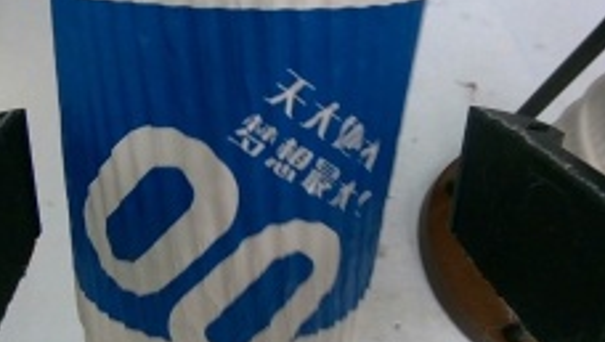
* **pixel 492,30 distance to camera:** 34.7 cm
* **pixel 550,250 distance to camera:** 8.9 cm
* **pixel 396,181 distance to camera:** 27.7 cm
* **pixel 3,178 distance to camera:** 8.6 cm
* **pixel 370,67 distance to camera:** 9.5 cm
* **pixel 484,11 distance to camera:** 35.3 cm
